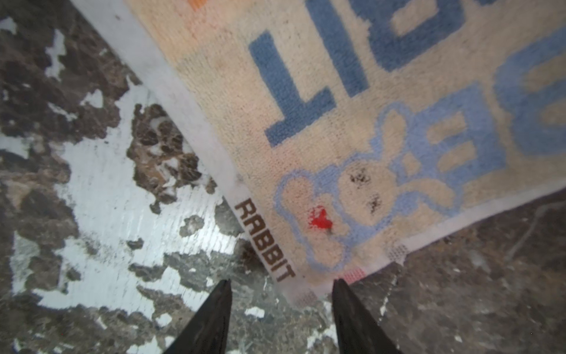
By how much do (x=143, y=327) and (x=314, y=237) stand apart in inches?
4.47

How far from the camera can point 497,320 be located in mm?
111

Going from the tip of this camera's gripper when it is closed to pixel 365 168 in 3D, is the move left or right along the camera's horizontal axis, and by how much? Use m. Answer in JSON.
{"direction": "right", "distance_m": 0.042}

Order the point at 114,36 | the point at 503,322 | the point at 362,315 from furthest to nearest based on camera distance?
the point at 503,322 → the point at 114,36 → the point at 362,315

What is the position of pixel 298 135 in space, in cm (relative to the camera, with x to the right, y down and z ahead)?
(0.8, -1.9, 9.5)

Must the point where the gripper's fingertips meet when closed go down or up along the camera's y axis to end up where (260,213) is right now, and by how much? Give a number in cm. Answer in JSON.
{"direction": "up", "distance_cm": 3.3}

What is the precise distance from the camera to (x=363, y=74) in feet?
0.286

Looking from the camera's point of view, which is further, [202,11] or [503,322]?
[503,322]

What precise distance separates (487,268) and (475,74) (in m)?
0.093

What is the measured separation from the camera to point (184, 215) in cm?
10.4

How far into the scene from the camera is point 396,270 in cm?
10.7

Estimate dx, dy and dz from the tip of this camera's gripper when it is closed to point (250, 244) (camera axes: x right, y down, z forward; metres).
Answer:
(-0.016, -0.017, 0.012)

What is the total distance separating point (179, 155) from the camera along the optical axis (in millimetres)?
99

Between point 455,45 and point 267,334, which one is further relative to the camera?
point 267,334

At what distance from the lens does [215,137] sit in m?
0.097

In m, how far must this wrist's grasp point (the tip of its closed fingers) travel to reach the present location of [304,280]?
0.020

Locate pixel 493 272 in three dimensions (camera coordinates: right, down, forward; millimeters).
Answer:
(114, 47, 106)

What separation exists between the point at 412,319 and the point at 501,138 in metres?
0.099

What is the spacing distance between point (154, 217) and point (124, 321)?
6.6 cm

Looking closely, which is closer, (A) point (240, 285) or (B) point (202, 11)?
(B) point (202, 11)

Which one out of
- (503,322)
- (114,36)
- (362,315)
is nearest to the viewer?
(362,315)

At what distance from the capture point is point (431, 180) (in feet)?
0.321

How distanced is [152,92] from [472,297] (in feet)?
0.637

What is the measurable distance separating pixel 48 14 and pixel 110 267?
0.386ft

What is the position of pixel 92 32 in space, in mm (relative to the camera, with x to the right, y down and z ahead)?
(-86, -62, 90)

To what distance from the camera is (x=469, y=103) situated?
9.0cm

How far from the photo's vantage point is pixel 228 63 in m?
0.088
